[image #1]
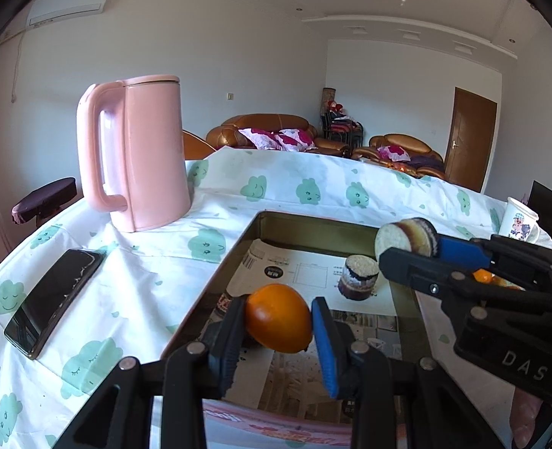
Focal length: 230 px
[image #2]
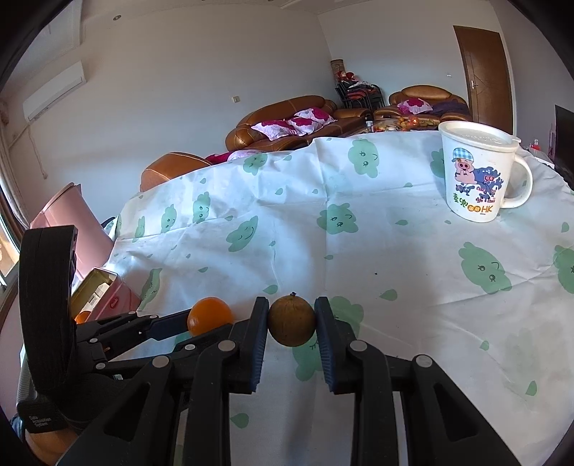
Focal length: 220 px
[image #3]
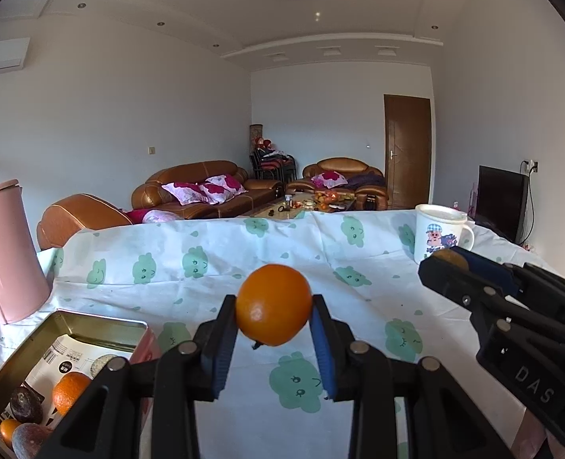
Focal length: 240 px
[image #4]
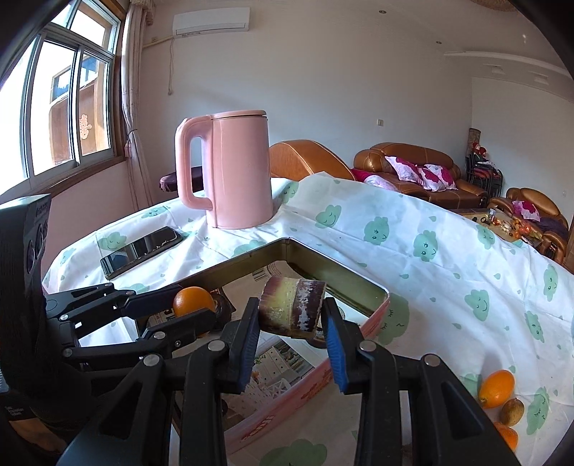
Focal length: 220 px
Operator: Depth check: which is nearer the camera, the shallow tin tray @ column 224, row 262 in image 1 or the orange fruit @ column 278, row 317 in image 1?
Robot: The orange fruit.
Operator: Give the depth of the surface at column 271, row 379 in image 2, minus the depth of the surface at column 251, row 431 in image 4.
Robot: 3.3 cm.
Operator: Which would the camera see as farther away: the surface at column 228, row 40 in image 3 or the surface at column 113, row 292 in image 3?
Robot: The surface at column 228, row 40 in image 3.
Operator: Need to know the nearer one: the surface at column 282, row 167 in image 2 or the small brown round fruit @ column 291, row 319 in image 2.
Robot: The small brown round fruit @ column 291, row 319 in image 2.
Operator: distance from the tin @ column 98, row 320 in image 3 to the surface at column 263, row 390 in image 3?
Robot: 17.9 cm.
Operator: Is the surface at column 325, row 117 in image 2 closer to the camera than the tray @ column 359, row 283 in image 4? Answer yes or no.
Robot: No.
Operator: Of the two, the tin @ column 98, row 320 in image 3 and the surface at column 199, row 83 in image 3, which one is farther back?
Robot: The surface at column 199, row 83 in image 3.
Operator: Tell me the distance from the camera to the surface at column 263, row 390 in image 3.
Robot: 16.9 cm.
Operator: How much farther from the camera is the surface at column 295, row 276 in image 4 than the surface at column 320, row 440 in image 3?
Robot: 15.6 cm.
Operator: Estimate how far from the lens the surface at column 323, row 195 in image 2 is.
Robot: 30.4 cm.
